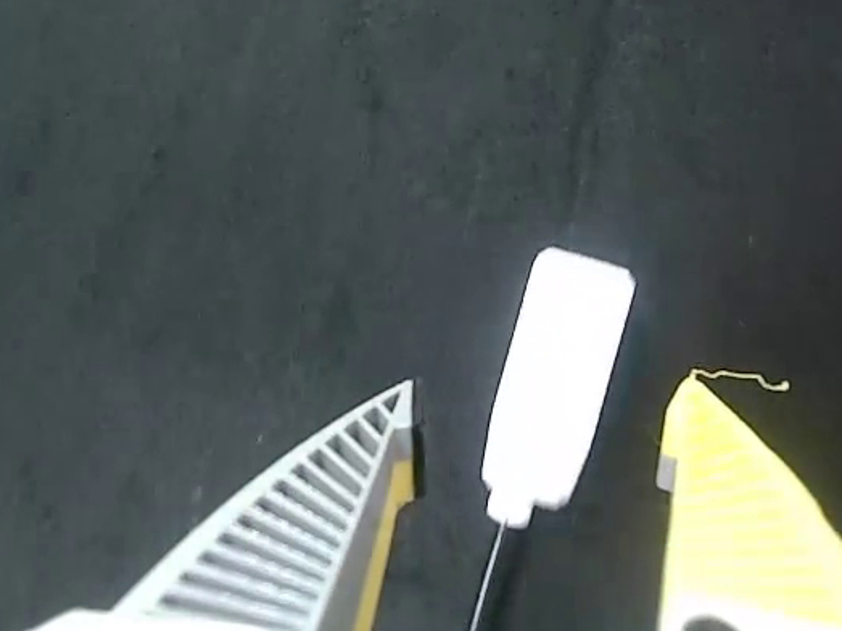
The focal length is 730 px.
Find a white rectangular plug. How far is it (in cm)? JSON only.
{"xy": [559, 338], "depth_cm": 15.0}
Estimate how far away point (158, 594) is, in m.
0.079
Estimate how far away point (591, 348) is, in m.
0.149
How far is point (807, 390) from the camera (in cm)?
17.0
